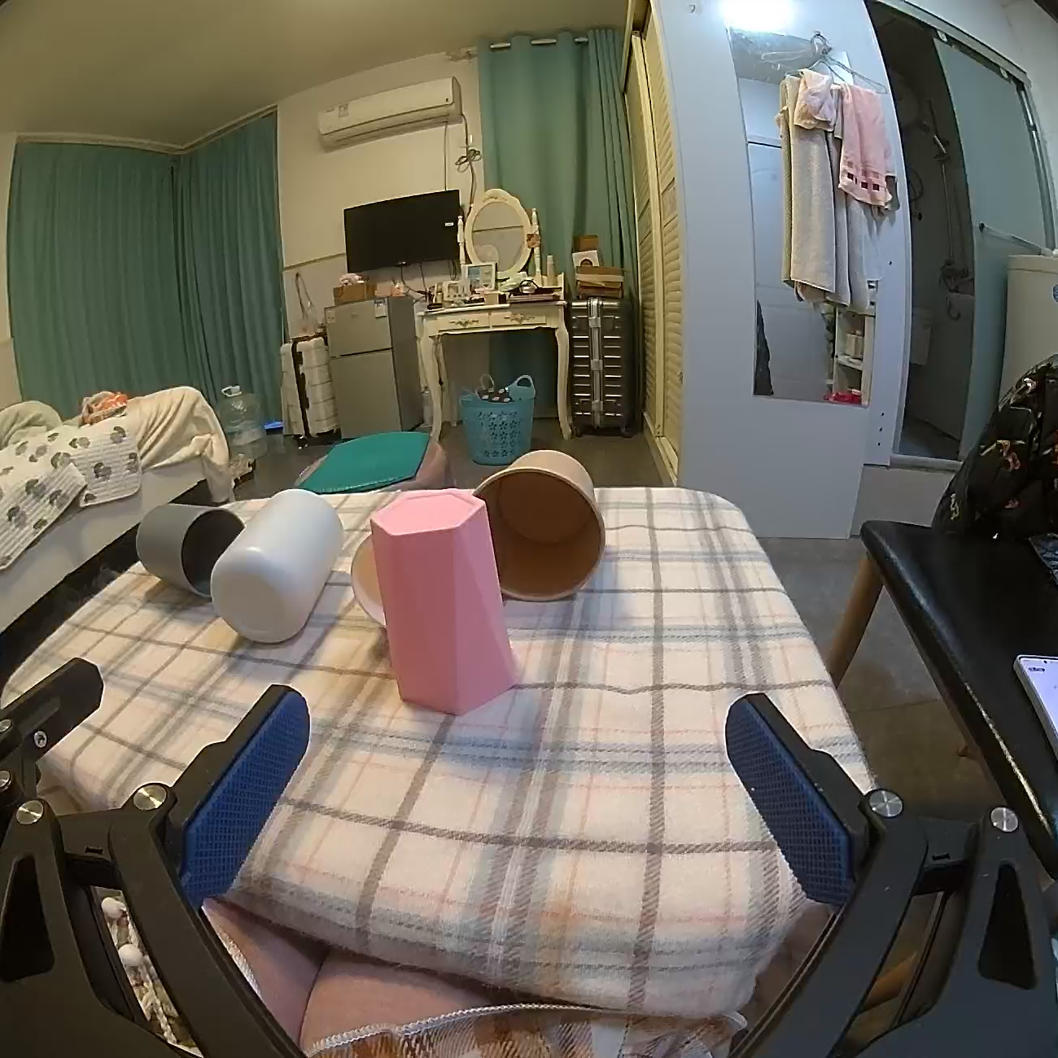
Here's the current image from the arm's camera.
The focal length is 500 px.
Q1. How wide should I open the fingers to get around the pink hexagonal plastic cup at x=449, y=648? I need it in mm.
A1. 55mm.

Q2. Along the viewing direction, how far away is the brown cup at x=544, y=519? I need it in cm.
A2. 37.9cm.

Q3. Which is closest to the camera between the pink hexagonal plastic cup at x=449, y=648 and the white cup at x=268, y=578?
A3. The pink hexagonal plastic cup.

